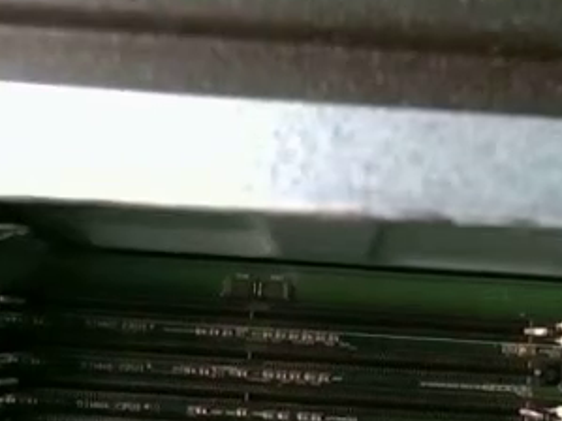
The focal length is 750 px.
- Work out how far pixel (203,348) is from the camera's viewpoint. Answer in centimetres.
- 18.9 cm
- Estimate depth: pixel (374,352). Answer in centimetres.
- 18.5 cm
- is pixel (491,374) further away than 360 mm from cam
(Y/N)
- N
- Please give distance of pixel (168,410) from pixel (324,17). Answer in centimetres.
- 16.0 cm
